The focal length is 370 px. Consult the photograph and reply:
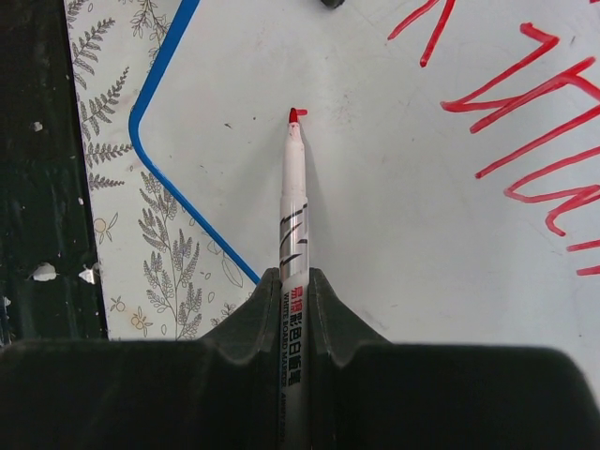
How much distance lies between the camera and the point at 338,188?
14.5 centimetres

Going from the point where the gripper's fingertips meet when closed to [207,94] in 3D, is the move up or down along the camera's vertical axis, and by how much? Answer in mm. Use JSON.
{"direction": "up", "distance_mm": 75}

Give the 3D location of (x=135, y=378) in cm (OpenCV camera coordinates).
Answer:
(-1.4, 1.2, 3.1)

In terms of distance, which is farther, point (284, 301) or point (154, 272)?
point (154, 272)

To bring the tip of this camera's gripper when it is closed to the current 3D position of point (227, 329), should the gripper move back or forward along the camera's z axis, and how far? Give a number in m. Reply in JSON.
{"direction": "back", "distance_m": 0.066}

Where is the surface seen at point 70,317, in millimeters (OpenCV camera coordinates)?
(-147, 57, 234)

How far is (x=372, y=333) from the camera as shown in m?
0.081

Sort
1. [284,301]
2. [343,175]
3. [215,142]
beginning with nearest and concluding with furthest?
[284,301], [343,175], [215,142]

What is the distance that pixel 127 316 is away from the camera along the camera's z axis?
0.230 m

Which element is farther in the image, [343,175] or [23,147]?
[23,147]

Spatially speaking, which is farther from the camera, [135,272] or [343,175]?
[135,272]

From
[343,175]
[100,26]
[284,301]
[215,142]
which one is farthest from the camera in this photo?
[100,26]

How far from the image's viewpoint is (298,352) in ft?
0.308

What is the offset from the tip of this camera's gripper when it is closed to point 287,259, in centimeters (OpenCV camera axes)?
(-0.3, -0.9, -2.7)

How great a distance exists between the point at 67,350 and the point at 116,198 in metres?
0.214

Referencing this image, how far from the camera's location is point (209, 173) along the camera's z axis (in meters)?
0.179

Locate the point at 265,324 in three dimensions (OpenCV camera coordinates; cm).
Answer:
(-0.8, 2.2, 8.6)

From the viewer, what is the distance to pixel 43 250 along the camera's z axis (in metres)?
0.231

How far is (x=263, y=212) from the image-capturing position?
0.575ft

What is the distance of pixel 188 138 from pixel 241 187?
0.112 ft

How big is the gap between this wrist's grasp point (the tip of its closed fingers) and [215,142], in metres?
0.071

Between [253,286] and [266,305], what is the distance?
0.130 meters

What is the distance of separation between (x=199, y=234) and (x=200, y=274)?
0.96 inches

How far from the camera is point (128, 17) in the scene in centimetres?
21.6

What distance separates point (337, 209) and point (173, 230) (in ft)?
0.393

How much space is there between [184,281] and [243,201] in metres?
0.080

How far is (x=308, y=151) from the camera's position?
5.65 inches
